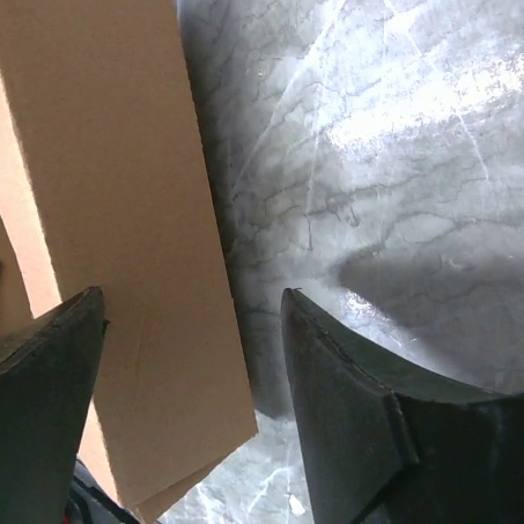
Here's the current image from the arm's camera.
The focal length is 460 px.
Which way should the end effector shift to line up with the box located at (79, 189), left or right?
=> left
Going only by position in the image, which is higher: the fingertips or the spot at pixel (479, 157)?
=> the spot at pixel (479, 157)
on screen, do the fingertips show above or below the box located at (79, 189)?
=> below
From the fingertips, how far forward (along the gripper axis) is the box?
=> 0.020 m
